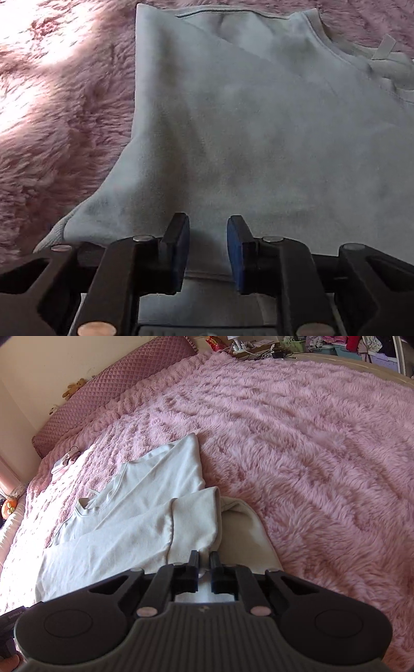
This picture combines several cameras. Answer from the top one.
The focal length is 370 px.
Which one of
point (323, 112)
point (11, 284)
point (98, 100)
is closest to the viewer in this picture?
point (11, 284)

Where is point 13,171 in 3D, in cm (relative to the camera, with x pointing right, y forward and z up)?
(-9.2, 16.2, -0.3)

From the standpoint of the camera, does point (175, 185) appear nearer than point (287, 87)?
Yes

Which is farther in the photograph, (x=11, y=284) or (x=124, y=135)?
(x=124, y=135)

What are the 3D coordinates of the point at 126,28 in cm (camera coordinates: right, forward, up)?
(-6.3, 27.1, 10.8)

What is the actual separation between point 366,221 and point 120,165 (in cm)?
13.3

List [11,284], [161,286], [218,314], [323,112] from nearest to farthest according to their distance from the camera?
[11,284] → [161,286] → [218,314] → [323,112]

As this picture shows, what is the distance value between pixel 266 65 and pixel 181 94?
0.273ft

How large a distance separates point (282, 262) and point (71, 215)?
9.8cm

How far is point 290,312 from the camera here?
69 mm

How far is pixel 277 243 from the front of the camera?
0.106 meters

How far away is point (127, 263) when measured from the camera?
0.295 feet

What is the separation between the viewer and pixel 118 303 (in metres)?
0.072

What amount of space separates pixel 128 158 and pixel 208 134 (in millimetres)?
49

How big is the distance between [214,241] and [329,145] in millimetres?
107

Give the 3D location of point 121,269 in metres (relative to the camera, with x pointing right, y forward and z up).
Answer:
(-0.020, 0.086, -0.025)

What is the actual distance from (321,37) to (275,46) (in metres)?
0.076

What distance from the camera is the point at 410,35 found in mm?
469

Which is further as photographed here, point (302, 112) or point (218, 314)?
point (302, 112)

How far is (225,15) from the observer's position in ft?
1.065

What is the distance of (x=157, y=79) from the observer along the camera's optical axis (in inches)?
8.72

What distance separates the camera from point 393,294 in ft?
0.230

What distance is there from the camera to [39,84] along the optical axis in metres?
0.206
